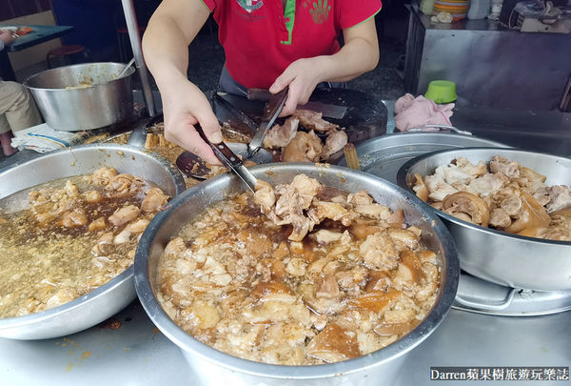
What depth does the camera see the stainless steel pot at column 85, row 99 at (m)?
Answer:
1.025 metres.
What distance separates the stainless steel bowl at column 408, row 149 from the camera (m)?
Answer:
1.026 metres.
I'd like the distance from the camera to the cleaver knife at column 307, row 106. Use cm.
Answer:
108.2 centimetres.
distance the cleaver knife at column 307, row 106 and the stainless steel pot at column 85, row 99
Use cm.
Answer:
47.7 centimetres.
